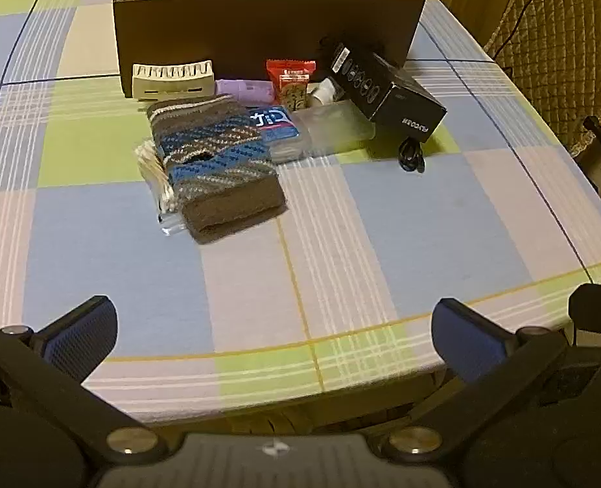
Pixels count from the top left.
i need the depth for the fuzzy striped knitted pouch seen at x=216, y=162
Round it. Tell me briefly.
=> Its depth is about 0.39 metres.
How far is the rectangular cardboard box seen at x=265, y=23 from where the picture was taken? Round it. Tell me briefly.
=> That's 0.46 metres.
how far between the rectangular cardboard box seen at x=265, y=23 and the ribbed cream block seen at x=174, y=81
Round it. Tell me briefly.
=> I get 0.11 metres.
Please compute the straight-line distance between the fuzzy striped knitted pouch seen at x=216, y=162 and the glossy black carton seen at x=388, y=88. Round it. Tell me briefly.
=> Roughly 0.17 metres.
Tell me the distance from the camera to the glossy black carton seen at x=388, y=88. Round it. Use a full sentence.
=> The glossy black carton seen at x=388, y=88 sits about 0.41 metres away.
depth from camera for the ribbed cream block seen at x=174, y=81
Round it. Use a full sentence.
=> The ribbed cream block seen at x=174, y=81 sits about 0.45 metres away.
